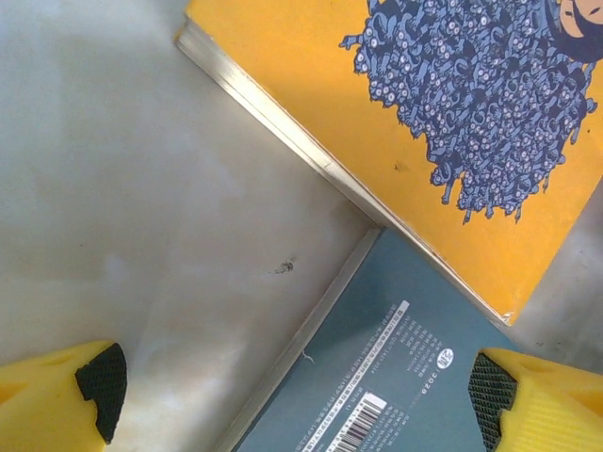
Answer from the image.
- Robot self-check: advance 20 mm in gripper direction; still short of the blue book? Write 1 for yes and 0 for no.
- 0
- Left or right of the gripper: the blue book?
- Right, no doubt.
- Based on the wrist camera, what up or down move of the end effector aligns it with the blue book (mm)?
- The blue book is 14 mm down.
